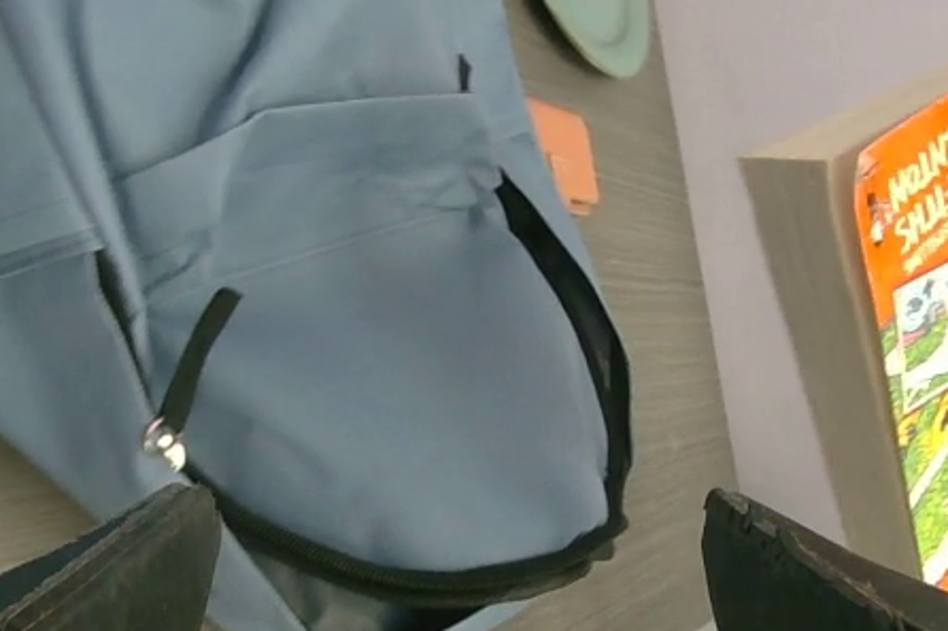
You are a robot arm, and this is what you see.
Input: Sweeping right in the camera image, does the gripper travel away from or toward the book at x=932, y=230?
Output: toward
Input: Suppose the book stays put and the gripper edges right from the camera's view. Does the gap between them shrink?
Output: yes
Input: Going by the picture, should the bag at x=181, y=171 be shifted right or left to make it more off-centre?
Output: left
